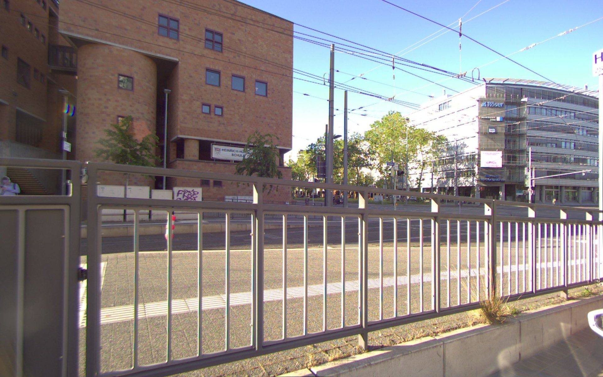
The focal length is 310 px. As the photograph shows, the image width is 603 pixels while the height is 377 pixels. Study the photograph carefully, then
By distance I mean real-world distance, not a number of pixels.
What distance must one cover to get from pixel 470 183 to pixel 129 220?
7431 cm

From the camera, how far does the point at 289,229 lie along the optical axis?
11.7 metres

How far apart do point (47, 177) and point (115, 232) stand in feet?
86.5

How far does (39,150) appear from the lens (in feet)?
89.3

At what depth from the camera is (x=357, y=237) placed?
392 inches

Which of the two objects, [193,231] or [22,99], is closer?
[193,231]

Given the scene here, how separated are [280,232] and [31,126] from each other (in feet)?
115

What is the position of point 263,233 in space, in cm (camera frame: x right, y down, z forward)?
(-139, 140, 1062)

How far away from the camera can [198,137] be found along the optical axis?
96.6 feet

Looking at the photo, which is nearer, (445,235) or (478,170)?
(445,235)

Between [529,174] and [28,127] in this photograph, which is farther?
[529,174]

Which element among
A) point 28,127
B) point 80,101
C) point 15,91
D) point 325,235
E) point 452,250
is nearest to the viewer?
point 452,250

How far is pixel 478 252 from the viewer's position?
6.14 m

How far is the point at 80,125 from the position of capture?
2505 cm

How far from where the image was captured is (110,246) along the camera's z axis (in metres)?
7.83

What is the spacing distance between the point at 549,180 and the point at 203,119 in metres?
74.0

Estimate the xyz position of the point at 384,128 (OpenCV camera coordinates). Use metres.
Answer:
(17.87, -13.34, 68.55)

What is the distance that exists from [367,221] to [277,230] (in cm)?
589

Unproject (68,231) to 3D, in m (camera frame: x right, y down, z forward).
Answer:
(-6.90, 1.14, 9.05)

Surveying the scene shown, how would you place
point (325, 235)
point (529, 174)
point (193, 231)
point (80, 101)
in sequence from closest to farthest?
point (325, 235) < point (193, 231) < point (80, 101) < point (529, 174)

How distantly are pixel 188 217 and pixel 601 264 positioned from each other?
12824 millimetres

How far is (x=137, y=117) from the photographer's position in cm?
2639

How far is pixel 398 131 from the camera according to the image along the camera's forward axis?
64824 mm
